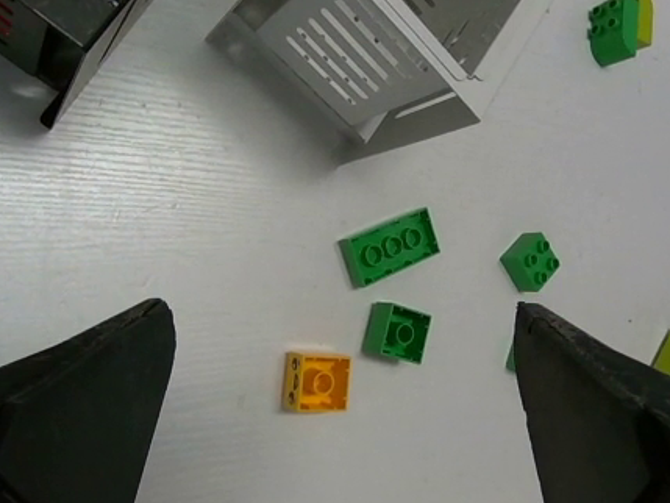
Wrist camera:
Which side of the black container @ <50, 13> would you tap to send it toward the middle of the picture, left or right? Left.
If the black container @ <50, 13> were slid sideways to the farther side edge of the photo, which edge would it reach, right or left? Right.
